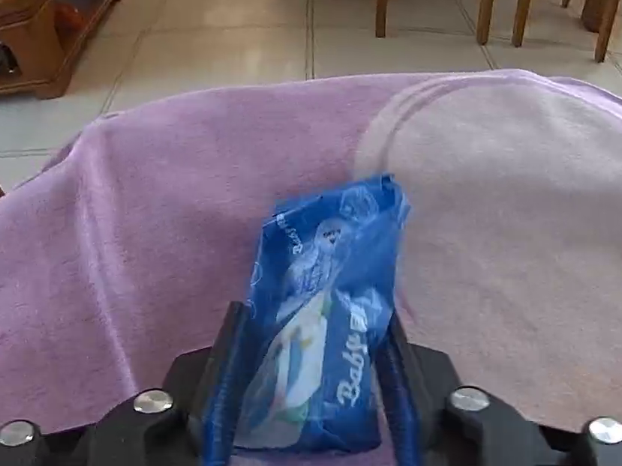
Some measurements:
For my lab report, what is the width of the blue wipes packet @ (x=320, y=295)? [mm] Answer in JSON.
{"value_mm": 34}
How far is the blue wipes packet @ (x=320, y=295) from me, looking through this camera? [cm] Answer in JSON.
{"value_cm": 10.1}
